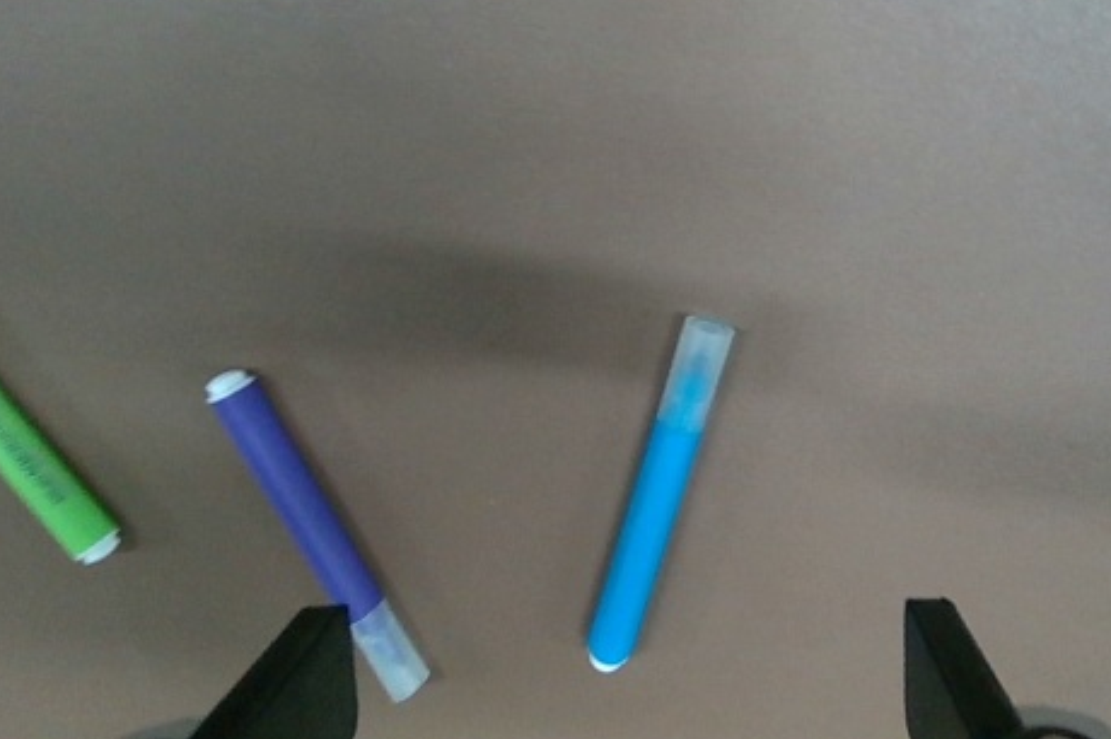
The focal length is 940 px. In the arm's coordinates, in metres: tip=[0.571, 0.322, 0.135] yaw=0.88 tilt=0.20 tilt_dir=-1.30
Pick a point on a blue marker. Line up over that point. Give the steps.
Blue marker: pixel (704, 344)
Where the gripper would land: (703, 347)
Error right in the picture ≈ 0.001 m
Error up in the picture ≈ 0.001 m
Picture right, in the arm's axes = (cos(yaw), sin(yaw)) = (cos(0.88), sin(0.88)) = (0.637, 0.771)
Picture up, in the arm's axes = (-sin(yaw), cos(yaw)) = (-0.771, 0.637)
Move = error right * picture right + error up * picture up = 0.001 * (0.637, 0.771) + 0.001 * (-0.771, 0.637) = (0.000, 0.001) m
Goal = tip + move = (0.571, 0.322) + (0.000, 0.001) = (0.571, 0.323) m
Distance to move = sqrt(0.000^2 + 0.001^2) = 0.001 m
Lined up before moving (within 0.02 m)? 0.001 < 0.02, so yes
